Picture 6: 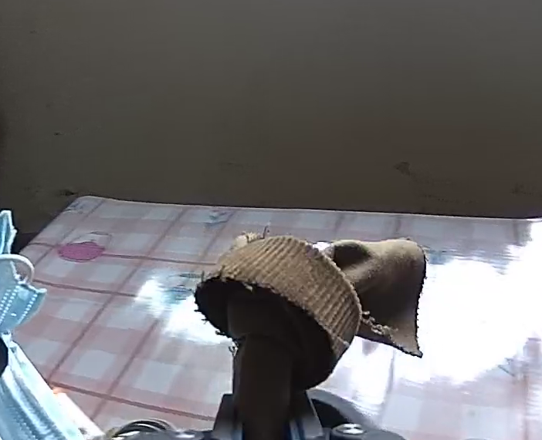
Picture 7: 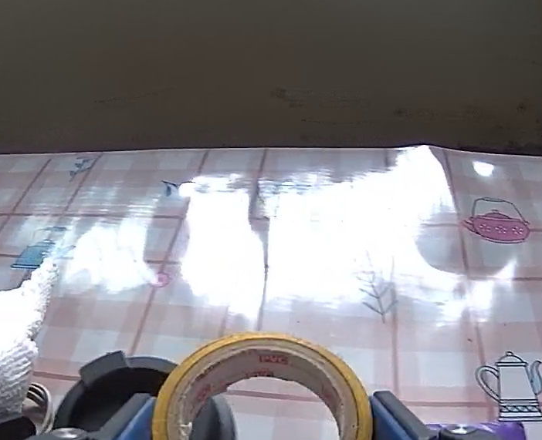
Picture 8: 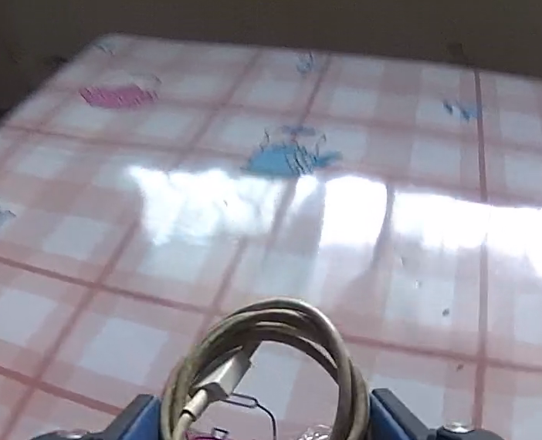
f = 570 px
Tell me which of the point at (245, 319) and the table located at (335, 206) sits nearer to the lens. point at (245, 319)
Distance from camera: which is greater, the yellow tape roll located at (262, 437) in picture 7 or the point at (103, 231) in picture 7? point at (103, 231) in picture 7
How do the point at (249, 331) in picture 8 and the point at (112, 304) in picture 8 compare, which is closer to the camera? point at (249, 331) in picture 8
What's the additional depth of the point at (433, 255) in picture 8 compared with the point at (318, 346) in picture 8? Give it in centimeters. 15.4
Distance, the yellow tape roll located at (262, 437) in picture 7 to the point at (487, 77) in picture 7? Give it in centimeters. 102.3
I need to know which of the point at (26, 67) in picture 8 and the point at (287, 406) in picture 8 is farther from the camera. point at (26, 67) in picture 8
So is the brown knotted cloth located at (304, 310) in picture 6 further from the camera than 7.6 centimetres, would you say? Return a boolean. true
